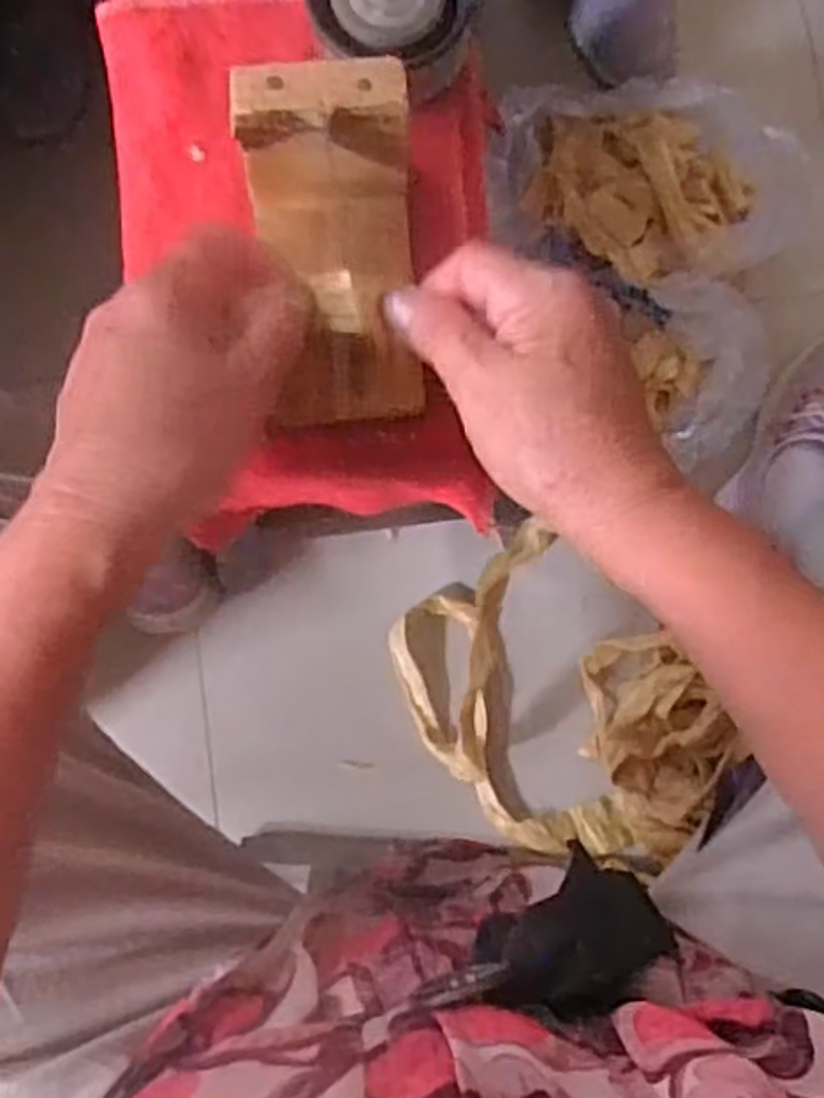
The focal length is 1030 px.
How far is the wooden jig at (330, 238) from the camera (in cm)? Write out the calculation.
Endpoints: (314, 60), (334, 425)
True span ≈ 13.2 cm
Apparent span = sqrt((334 - 314)^2 + (425 - 60)^2) = 366 px
Distance from the camera = focal length * true span / apparent span = 1030 * 13.2 / 366 = 37.1 cm
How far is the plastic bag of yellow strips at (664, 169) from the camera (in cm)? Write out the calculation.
Endpoints: (486, 192), (802, 173)
True span ≈ 25.2 cm
Apparent span = sqrt((802 - 486)^2 + (192 - 173)^2) = 317 px
Distance from the camera = focal length * true span / apparent span = 1030 * 25.2 / 317 = 81.9 cm
